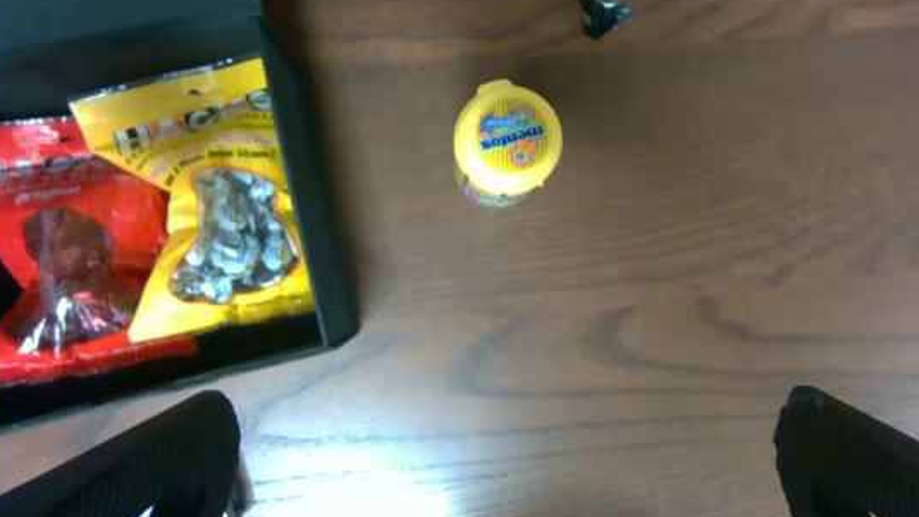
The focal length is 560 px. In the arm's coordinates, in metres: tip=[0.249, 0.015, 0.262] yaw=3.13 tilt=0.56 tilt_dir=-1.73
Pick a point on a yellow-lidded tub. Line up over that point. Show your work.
Yellow-lidded tub: at (510, 126)
Spot straight below the gripper: (464, 333)
Offset right in the picture ≈ 0.020 m
Offset up in the picture ≈ 0.109 m
Picture right, in the arm's axes = (cos(yaw), sin(yaw)) = (cos(3.13), sin(3.13)) = (-1.000, 0.012)
Picture up, in the arm's axes = (-sin(yaw), cos(yaw)) = (-0.012, -1.000)
Move = offset right × picture right + offset up × picture up = 0.020 × (-1.000, 0.012) + 0.109 × (-0.012, -1.000) = (-0.021, -0.109) m
New position = tip + move = (0.249, 0.015) + (-0.021, -0.109) = (0.228, -0.094) m
Length of the move = √((-0.021)² + (-0.109)²) = 0.111 m
Lined up to begin with (within 0.02 m)? 0.111 ≥ 0.02, so no
